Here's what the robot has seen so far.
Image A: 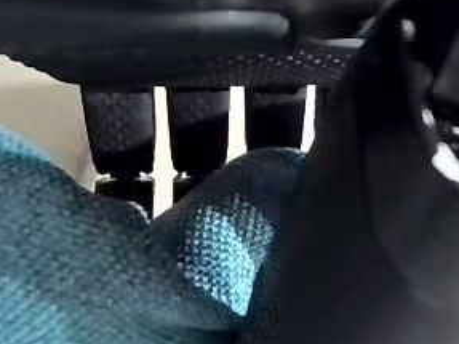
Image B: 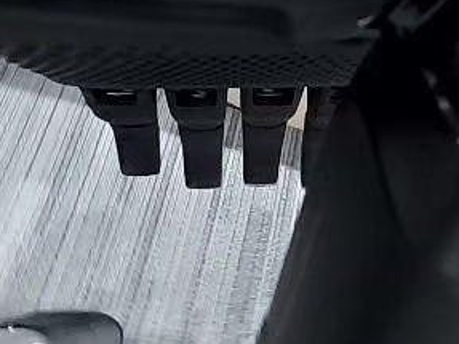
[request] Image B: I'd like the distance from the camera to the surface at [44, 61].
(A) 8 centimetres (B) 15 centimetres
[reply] (A) 8 centimetres
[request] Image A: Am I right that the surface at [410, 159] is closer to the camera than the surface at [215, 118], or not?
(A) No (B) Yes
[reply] (B) Yes
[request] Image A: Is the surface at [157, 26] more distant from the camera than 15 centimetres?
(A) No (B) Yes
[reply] (A) No
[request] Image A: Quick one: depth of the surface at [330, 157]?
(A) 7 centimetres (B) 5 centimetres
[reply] (A) 7 centimetres
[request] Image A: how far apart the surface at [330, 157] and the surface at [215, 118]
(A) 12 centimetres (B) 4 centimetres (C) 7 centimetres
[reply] (C) 7 centimetres
